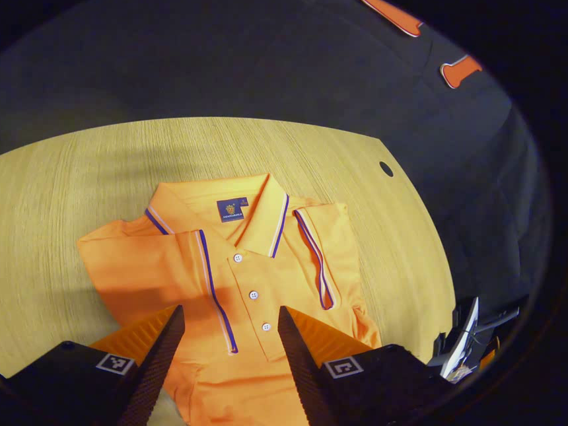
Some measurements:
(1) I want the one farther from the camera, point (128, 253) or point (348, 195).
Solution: point (348, 195)
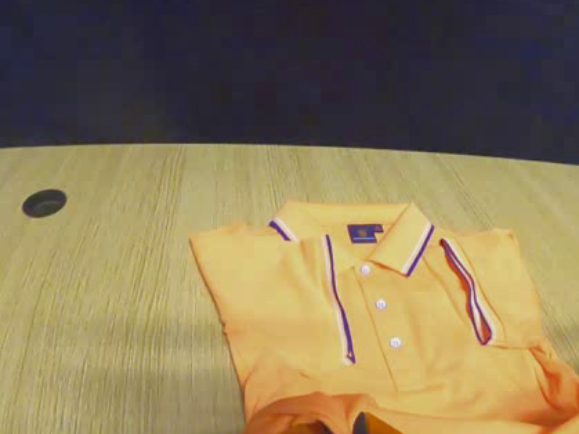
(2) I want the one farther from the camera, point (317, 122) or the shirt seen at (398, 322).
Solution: point (317, 122)
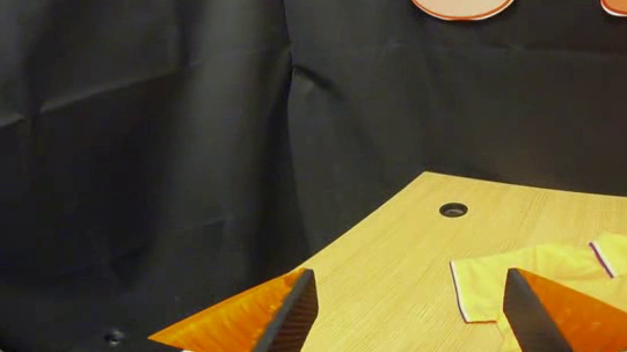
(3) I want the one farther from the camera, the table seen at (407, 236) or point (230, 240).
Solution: point (230, 240)
